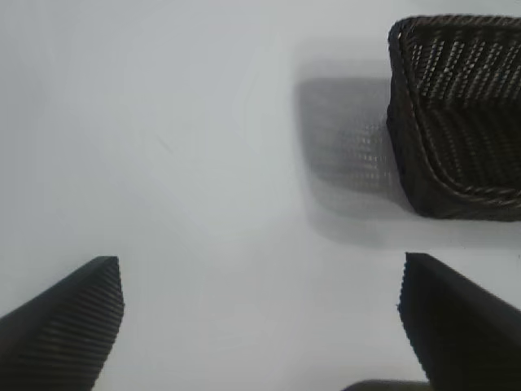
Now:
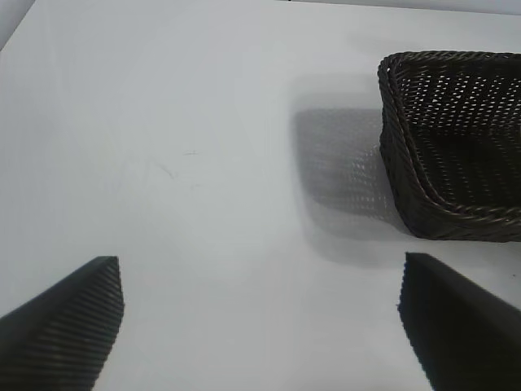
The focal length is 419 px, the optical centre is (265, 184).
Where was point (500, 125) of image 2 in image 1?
[513, 96]
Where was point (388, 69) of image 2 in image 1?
[399, 35]
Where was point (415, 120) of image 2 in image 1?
[425, 92]
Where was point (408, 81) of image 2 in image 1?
[419, 49]
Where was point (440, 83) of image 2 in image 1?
[453, 51]
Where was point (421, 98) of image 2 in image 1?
[432, 68]
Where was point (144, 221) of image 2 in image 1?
[140, 198]
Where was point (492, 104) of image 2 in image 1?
[506, 74]
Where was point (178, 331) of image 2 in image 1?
[176, 313]
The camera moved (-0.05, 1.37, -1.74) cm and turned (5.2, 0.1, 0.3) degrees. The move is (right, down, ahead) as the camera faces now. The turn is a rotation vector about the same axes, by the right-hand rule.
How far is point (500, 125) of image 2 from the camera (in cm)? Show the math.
In image 1: (513, 96)
Lens distortion: small
With the camera's turn undone = (513, 96) rotated by (-5.2, -0.1, -0.3) degrees = (508, 134)
Shift in y = 134 - 125 = 9 px, too small to triangulate
Depth ≈ 48.8 cm
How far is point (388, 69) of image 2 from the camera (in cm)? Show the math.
In image 1: (399, 35)
Lens distortion: small
With the camera's turn undone = (399, 35) rotated by (-5.2, -0.1, -0.3) degrees = (394, 76)
Shift in y = 76 - 69 = 7 px, too small to triangulate
Depth ≈ 41.2 cm
